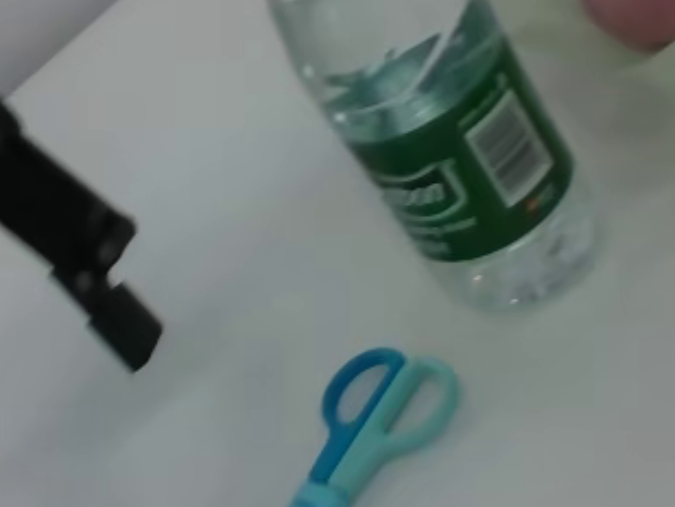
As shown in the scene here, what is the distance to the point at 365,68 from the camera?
0.378 meters

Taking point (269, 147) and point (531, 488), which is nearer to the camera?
point (531, 488)

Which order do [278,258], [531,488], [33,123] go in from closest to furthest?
1. [531,488]
2. [278,258]
3. [33,123]

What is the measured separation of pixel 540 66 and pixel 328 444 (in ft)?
0.637

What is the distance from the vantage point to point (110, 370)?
0.544 m

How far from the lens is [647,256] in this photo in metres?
0.421

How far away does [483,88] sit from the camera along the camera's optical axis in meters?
0.387

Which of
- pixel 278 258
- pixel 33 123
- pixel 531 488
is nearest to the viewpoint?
pixel 531 488

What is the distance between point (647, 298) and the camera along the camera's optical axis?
40.8 centimetres

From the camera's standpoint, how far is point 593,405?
15.27 inches

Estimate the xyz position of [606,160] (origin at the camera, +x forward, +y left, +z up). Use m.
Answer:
(0.469, -0.095, 0.033)

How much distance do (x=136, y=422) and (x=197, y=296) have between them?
67mm

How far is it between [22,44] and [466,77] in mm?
533

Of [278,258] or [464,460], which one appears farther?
[278,258]

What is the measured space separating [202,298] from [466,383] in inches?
6.26

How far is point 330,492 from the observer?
40.8 centimetres

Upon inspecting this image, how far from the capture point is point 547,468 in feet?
1.243

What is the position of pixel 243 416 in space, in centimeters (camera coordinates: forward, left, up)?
(47.4, 3.4, -5.9)

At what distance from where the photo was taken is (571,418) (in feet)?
1.272

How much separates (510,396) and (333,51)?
11.9 centimetres

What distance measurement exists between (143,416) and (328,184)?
0.127 meters

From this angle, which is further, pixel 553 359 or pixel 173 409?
pixel 173 409

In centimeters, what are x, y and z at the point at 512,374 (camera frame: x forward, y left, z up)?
(41.5, -5.5, -3.8)
